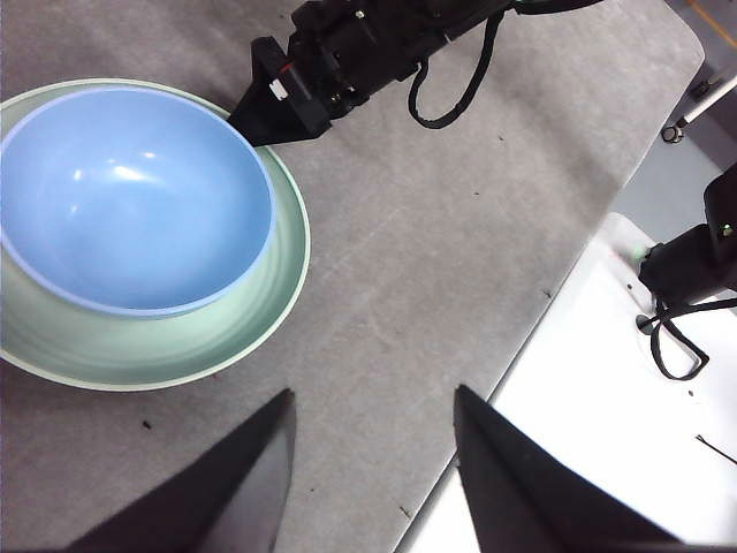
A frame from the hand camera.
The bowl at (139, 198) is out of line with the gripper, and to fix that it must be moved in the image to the right.
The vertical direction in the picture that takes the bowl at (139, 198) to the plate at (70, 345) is down.
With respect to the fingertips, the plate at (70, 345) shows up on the left side of the frame.
